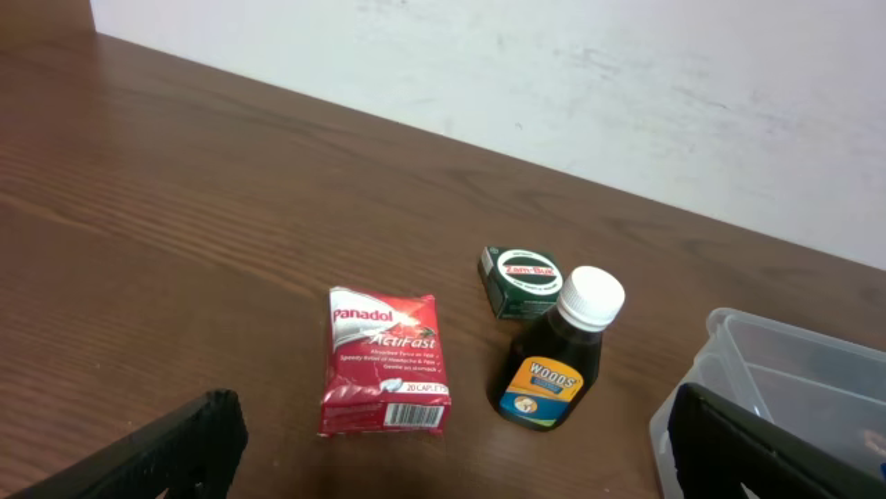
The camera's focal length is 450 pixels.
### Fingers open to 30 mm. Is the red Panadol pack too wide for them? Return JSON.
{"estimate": true}

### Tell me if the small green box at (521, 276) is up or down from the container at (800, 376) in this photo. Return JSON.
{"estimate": "up"}

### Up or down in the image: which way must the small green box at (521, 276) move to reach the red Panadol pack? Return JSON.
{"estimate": "down"}

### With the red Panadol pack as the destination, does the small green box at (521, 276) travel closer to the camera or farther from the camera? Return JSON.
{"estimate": "closer"}

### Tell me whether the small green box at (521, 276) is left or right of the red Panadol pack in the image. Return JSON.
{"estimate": "right"}

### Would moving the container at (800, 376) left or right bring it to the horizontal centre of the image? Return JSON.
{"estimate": "left"}

